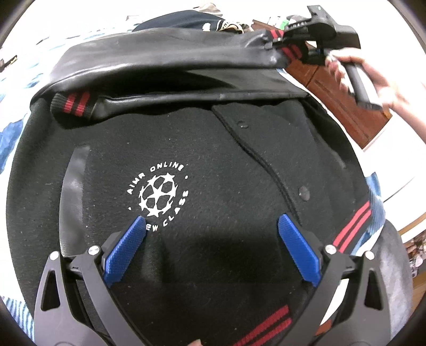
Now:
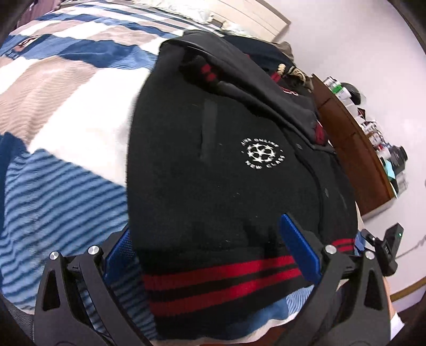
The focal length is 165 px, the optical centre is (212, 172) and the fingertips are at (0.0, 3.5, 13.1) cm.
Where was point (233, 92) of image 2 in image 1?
[114, 108]
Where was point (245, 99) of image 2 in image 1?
[135, 107]
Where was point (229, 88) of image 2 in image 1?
[107, 107]
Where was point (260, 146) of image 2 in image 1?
[158, 180]
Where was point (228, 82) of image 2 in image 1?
[103, 100]
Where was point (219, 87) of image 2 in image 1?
[95, 114]
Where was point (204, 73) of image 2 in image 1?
[71, 109]
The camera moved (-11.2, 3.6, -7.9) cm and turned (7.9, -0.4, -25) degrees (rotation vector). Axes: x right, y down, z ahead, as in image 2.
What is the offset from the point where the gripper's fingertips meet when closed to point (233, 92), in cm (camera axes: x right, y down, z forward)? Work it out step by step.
Match in image 1: (114, 108)
Lens distortion: too large to triangulate
Depth ≈ 23.9 cm
Right of the camera ≈ 3.2 cm
Down from the camera ≈ -12.7 cm
From the fingertips = (right, down, depth) - fingertips = (3.2, -12.7, 23.9) - (0.0, 3.5, 13.1) = (3.2, -16.2, 10.8) cm
Between the fingers? no
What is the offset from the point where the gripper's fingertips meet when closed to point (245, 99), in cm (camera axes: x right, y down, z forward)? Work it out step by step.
Match in image 1: (135, 107)
Lens distortion: too large to triangulate
Depth ≈ 25.3 cm
Right of the camera ≈ 5.5 cm
Down from the camera ≈ -12.1 cm
From the fingertips = (right, down, depth) - fingertips = (5.5, -12.1, 25.3) - (0.0, 3.5, 13.1) = (5.5, -15.6, 12.2) cm
Between the fingers? no
